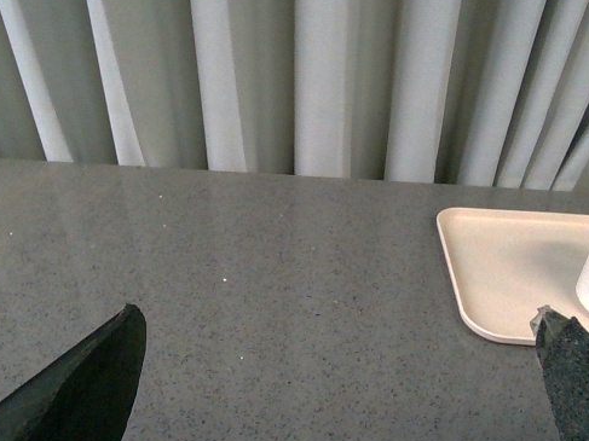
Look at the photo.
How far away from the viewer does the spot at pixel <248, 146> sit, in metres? About 0.683 m.
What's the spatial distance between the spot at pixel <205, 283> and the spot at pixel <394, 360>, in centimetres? About 20.1 cm.
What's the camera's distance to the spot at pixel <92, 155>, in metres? About 0.742 m.
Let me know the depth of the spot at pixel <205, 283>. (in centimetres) About 48.6 cm.
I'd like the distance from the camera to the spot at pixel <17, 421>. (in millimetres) About 66 mm.
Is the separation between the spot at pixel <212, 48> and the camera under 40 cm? No.
